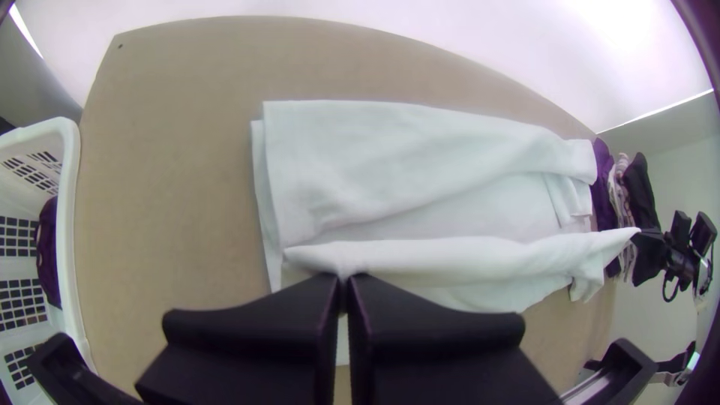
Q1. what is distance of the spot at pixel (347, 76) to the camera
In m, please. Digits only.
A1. 0.239

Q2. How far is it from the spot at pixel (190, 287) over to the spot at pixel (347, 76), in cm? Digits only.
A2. 24.4

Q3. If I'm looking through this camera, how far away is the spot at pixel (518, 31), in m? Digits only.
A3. 0.318

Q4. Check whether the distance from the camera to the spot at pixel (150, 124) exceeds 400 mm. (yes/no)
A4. No

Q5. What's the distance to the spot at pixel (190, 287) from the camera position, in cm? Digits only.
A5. 17.7

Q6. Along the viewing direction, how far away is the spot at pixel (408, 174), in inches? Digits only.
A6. 8.6

